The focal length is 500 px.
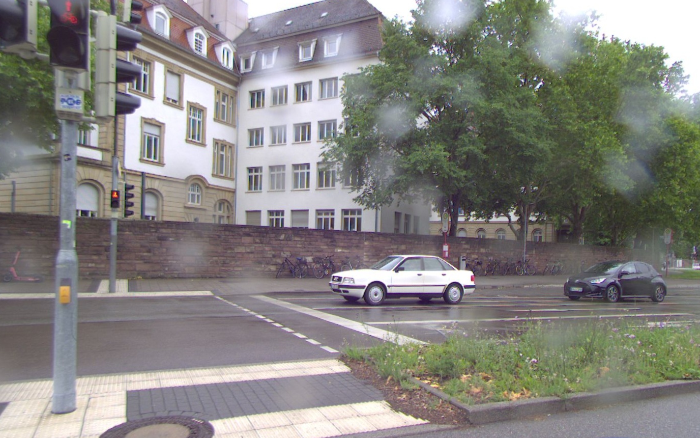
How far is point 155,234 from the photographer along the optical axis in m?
20.1

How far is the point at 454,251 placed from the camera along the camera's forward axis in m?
29.4

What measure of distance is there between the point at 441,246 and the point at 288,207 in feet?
50.9

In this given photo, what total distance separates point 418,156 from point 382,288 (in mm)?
11410

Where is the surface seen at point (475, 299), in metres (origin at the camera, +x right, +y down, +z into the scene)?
(3.77, 2.33, 14.88)

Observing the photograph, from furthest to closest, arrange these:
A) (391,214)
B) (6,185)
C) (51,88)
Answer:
(391,214), (6,185), (51,88)

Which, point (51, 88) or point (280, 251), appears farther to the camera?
point (280, 251)

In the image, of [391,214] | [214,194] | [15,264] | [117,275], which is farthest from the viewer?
[214,194]

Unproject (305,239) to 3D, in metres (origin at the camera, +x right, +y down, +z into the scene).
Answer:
(-2.09, 0.95, 23.80)

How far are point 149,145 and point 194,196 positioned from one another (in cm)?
523

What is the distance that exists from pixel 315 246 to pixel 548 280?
1241cm

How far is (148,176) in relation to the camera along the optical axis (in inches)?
1384

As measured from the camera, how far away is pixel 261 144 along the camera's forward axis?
41354 millimetres

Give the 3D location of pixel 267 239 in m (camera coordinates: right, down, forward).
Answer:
(-3.73, 0.92, 22.71)

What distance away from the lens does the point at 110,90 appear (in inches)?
160

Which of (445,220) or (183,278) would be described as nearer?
(183,278)

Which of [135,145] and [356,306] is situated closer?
[356,306]

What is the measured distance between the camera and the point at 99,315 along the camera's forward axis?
943cm

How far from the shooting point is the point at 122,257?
63.7 feet

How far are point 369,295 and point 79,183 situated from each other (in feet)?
81.9

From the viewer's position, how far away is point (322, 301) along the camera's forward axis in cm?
1282

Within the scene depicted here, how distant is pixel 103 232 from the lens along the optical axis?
1909 centimetres

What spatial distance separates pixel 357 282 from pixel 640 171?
2785cm
